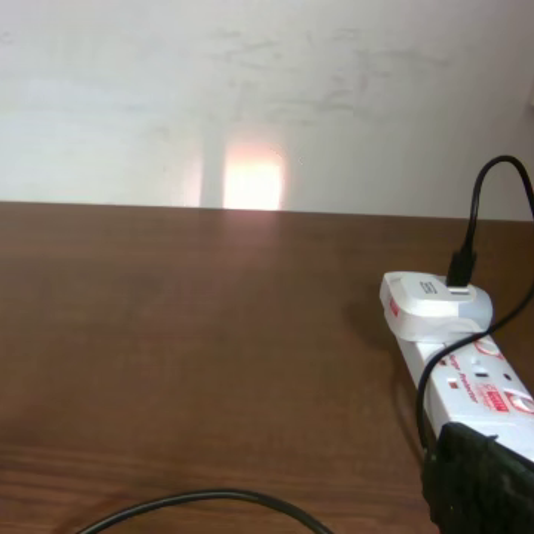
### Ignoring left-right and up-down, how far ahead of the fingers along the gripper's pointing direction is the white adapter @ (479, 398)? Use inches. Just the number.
6.7

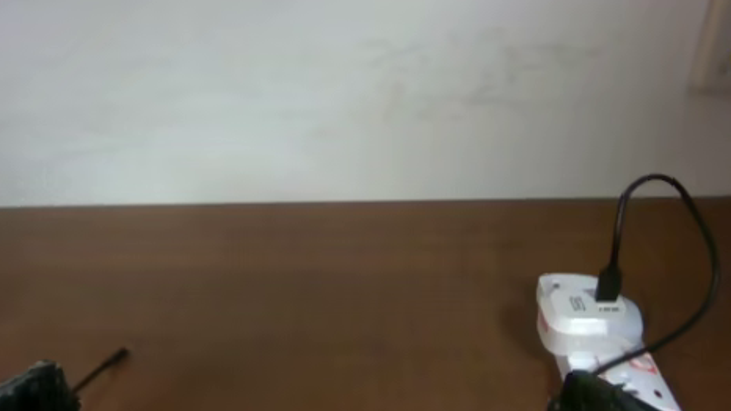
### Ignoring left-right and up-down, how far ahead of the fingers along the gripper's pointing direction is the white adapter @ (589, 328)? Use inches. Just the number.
9.2

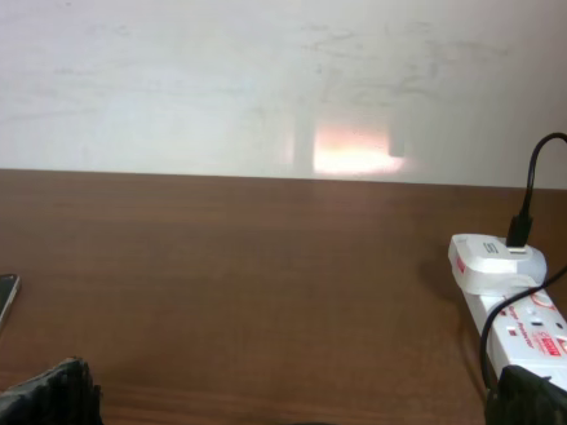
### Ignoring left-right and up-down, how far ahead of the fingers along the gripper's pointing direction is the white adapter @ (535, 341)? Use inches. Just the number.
6.8

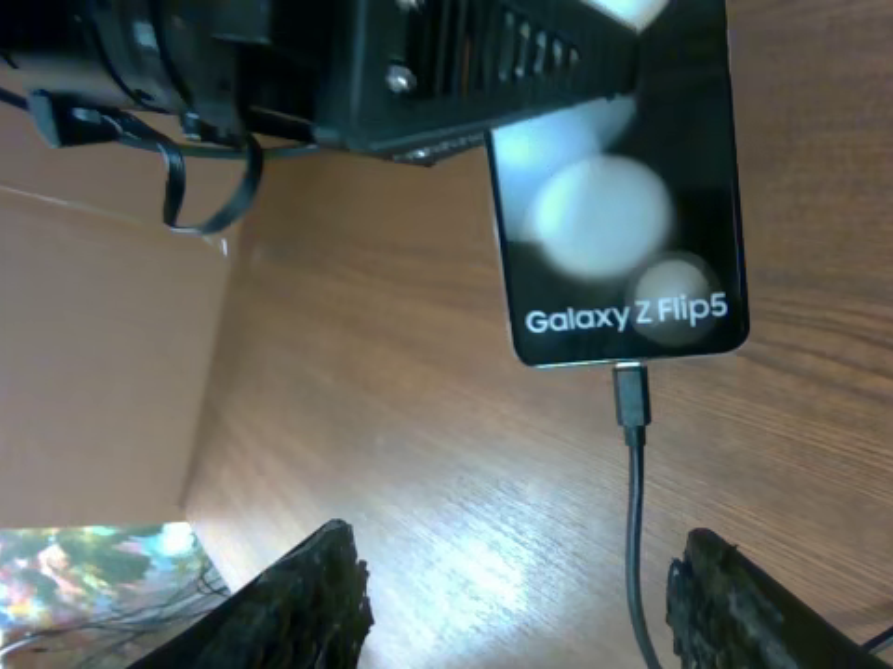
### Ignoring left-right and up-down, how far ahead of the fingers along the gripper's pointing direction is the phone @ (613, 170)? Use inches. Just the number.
4.0

